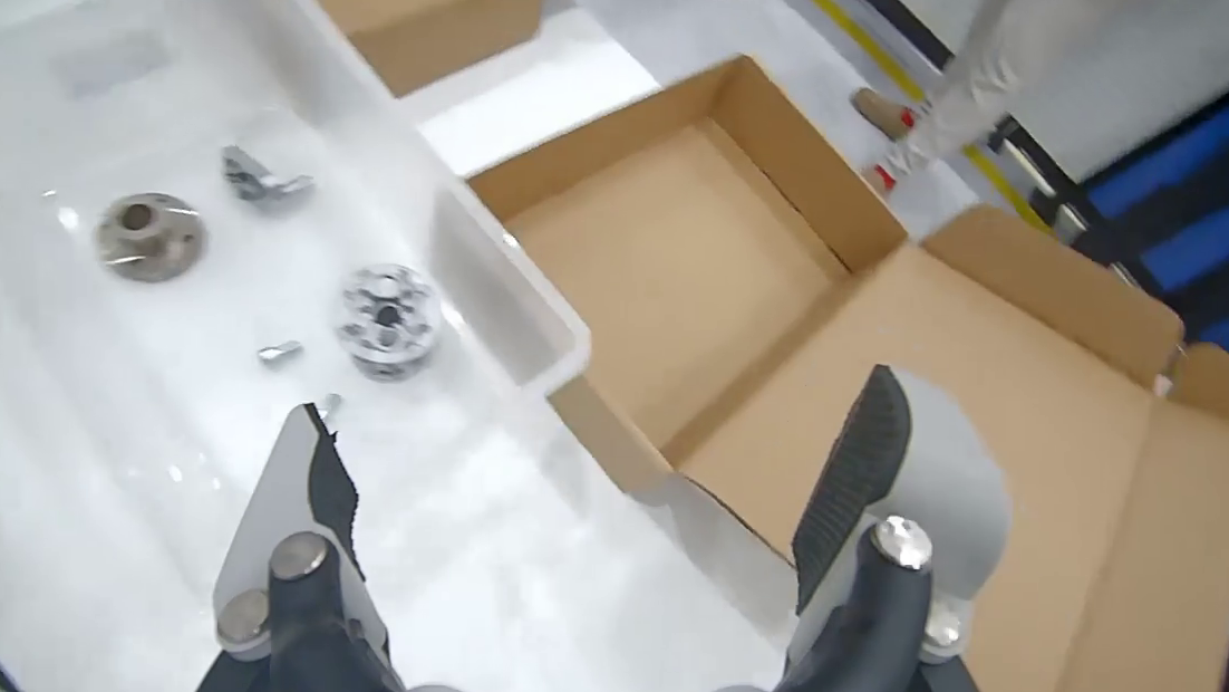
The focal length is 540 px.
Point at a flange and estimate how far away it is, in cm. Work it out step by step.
Position in the image: (148, 238)
Opposite edges: (127, 278), (174, 198)
Apparent span = sqrt((174 - 127)^2 + (278 - 198)^2) = 93 px
Real span ≈ 5.2 cm
Distance = focal length * real span / apparent span = 540 * 5.2 / 93 = 30.2 cm
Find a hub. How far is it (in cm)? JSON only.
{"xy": [390, 314], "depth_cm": 31.8}
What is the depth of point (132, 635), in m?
0.244
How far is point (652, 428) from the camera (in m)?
0.375
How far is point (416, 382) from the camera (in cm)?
33.0
